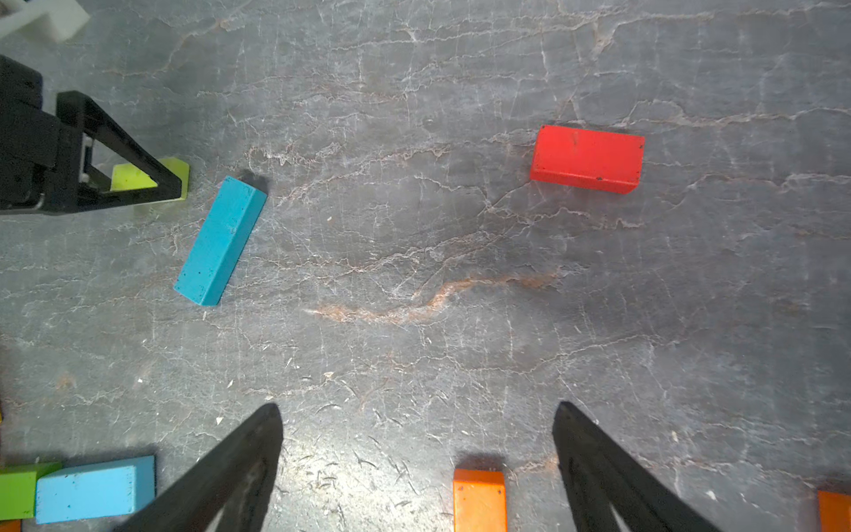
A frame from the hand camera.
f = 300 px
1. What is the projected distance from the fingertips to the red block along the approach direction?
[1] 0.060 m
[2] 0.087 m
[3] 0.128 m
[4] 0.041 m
[3] 0.128 m
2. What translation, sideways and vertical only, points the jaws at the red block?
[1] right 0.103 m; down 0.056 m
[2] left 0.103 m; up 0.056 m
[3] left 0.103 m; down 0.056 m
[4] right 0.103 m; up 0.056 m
[4] right 0.103 m; up 0.056 m
